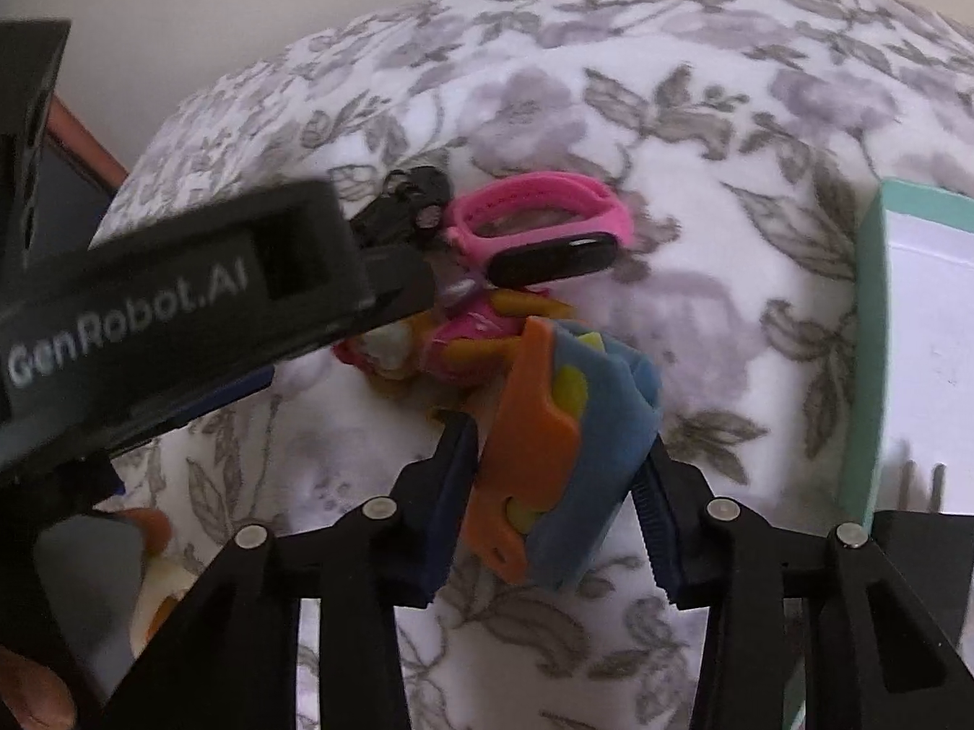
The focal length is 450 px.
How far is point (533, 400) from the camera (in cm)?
9.2
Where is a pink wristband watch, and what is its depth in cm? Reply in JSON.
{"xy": [580, 247], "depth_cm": 14.0}
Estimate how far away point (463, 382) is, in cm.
13.6
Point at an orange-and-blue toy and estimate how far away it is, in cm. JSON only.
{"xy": [575, 416], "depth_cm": 9.2}
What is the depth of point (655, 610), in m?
0.106
